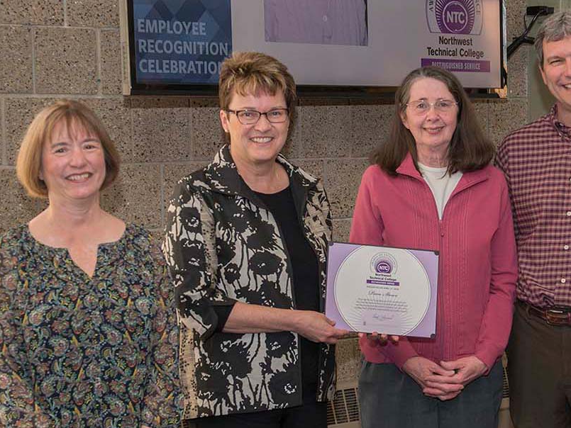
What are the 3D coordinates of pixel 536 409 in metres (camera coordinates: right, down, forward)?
(0.72, 0.56, 2.58)

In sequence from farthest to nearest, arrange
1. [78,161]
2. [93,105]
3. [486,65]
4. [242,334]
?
[486,65] > [93,105] > [242,334] > [78,161]

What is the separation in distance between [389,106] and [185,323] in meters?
1.64

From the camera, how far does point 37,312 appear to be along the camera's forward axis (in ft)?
6.07

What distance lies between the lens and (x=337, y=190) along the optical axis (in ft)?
11.5

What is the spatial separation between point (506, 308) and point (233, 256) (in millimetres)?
774

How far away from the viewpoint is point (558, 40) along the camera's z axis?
2.61m

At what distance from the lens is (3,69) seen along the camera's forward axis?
2.95m

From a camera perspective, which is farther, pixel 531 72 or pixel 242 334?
pixel 531 72

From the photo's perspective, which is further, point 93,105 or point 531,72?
point 531,72

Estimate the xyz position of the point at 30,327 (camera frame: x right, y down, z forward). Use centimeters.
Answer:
(-51, 23, 185)

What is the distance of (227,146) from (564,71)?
99 centimetres

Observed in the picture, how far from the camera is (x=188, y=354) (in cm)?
242

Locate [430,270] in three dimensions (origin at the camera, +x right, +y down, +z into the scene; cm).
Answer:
(37, 14, 231)

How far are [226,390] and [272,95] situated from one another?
0.74 m

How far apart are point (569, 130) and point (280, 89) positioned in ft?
2.96

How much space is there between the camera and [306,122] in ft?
11.3

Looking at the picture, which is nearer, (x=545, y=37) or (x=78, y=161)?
(x=78, y=161)

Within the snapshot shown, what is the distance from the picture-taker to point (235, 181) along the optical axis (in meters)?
2.31

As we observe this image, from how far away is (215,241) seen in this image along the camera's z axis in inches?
89.4

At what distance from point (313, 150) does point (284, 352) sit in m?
1.30

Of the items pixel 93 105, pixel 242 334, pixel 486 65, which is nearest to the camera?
pixel 242 334

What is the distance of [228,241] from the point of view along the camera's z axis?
89.3 inches
